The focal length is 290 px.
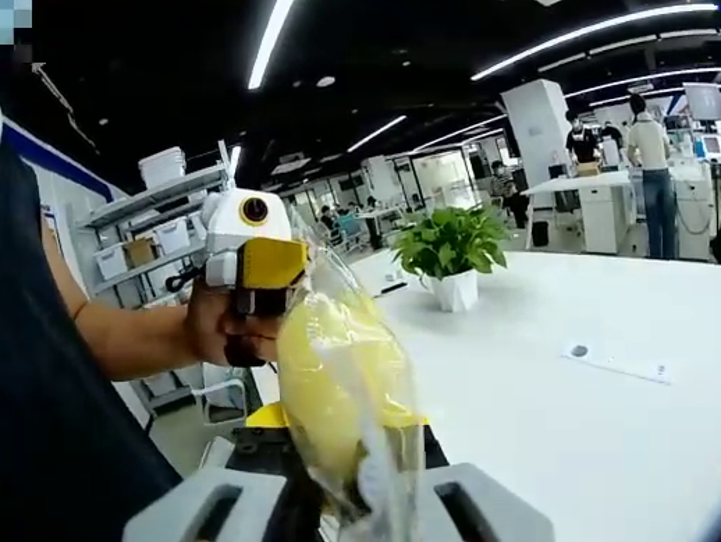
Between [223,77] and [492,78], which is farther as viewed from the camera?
[492,78]

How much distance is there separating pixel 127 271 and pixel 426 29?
3.735 meters

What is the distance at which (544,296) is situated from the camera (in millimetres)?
769

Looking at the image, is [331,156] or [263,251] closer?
[263,251]

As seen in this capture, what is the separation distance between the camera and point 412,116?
533.8 centimetres

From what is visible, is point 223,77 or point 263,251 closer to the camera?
point 263,251

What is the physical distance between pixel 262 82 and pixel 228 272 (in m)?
3.032

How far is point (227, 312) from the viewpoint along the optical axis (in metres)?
0.231

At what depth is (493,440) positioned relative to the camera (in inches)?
15.46

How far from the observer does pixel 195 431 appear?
1676 mm

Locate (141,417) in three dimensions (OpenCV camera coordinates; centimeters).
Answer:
(-180.4, 124.9, 171.4)

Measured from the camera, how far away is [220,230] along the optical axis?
0.225 m

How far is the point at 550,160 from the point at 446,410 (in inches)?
219.68

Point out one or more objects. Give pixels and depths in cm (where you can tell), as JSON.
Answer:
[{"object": "yellow silicone block", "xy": [325, 388]}, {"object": "white table", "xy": [614, 425]}, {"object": "clear plastic bag", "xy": [382, 496]}, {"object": "potted plant", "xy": [450, 247], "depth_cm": 80.2}]

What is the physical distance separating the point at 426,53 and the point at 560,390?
3.912 m

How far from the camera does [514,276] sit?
977mm

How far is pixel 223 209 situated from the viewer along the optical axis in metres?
0.231

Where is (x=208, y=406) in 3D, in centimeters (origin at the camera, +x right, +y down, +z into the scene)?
(-75.6, 69.0, 122.2)
